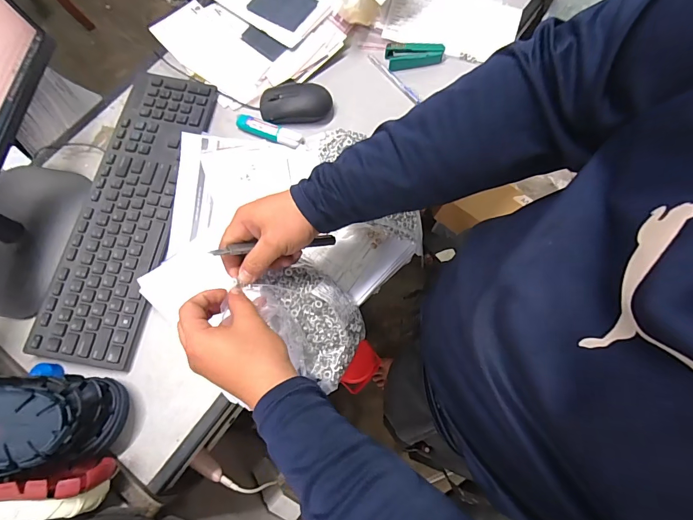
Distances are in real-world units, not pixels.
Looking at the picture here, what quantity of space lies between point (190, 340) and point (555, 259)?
0.929 feet

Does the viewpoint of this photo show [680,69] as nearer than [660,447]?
No

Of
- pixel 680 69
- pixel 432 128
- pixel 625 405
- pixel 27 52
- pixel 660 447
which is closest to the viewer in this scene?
pixel 660 447

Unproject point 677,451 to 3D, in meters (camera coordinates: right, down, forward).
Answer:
(0.128, 0.074, 0.147)

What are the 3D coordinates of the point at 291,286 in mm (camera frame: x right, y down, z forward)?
(-62, 30, 417)

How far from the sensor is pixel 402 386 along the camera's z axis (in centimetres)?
54.1

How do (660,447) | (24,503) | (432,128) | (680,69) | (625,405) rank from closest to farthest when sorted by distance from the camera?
(660,447) < (625,405) < (680,69) < (432,128) < (24,503)

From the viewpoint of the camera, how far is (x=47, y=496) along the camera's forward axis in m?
0.362

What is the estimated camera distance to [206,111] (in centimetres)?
56.8

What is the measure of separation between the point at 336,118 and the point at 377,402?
85.3cm

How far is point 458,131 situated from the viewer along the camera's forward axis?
0.291 m

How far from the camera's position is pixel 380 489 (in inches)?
9.99

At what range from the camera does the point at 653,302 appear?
0.561 ft

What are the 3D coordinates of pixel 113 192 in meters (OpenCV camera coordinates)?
(-0.323, -0.093, 0.511)

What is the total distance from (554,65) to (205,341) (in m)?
0.329

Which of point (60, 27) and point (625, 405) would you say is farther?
point (60, 27)

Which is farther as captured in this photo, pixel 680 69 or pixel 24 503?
pixel 24 503

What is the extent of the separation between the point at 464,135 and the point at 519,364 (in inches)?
6.73

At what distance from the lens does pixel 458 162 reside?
302mm

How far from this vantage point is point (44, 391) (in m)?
0.384

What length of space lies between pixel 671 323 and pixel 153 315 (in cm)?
49.5

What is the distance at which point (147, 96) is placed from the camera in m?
0.561

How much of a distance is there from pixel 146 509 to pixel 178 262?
0.291m
